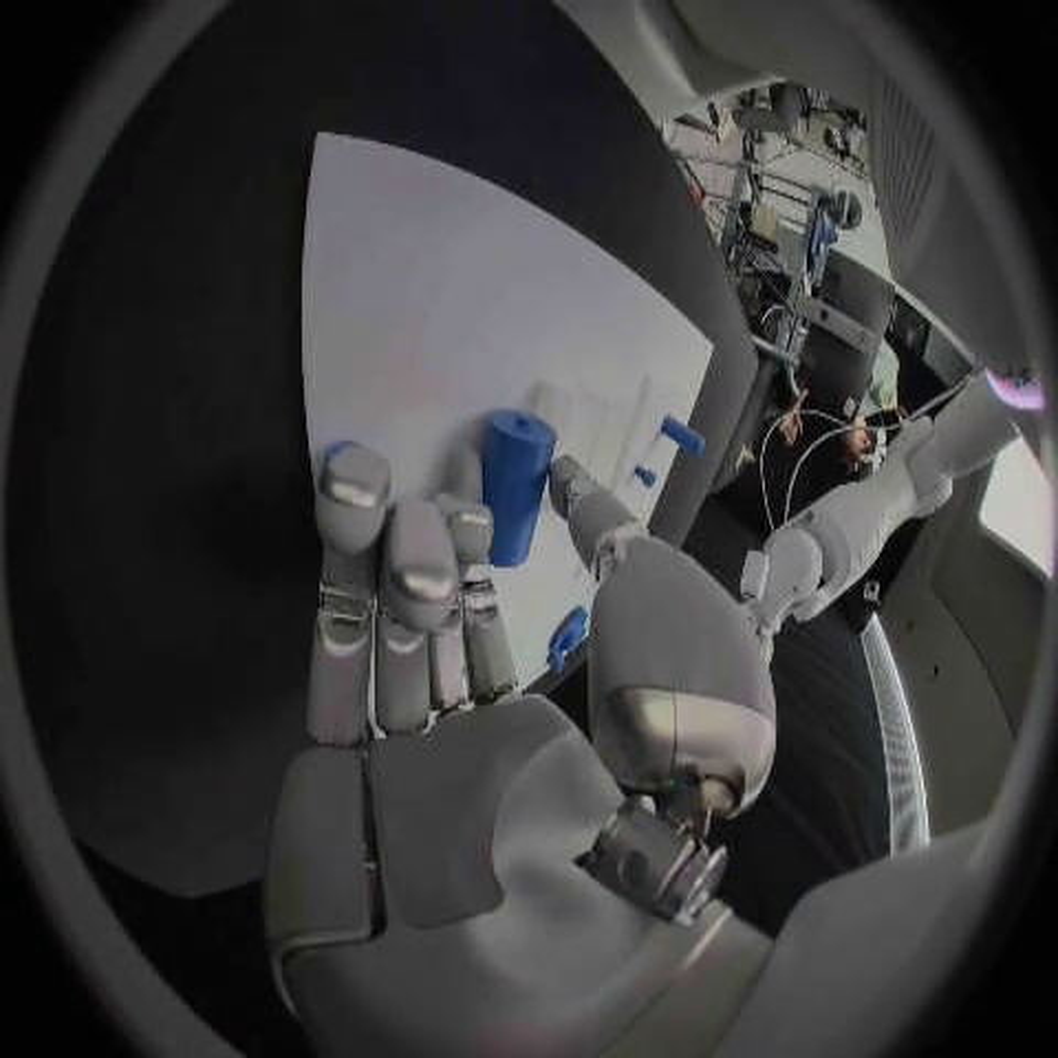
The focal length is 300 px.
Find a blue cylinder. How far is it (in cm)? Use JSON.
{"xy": [519, 446], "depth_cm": 12.8}
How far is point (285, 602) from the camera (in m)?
0.109
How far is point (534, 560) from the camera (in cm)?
22.1
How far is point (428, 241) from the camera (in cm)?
8.1
